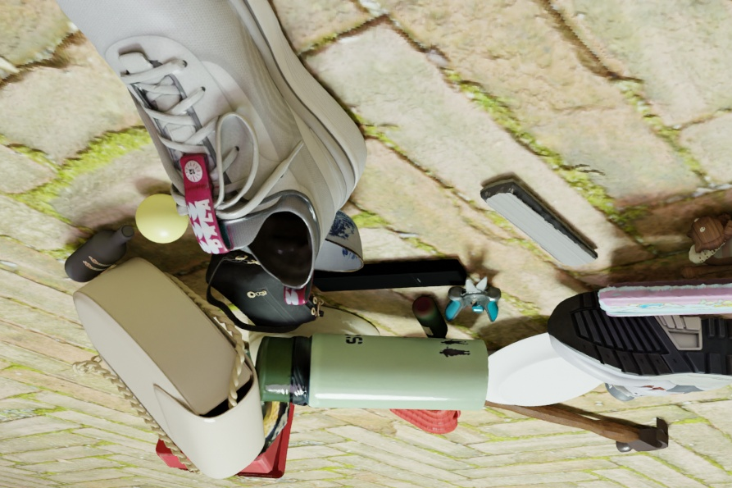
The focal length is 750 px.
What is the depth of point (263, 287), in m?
0.692
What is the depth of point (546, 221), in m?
0.607
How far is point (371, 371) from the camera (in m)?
0.732
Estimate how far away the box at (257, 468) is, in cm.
105.2
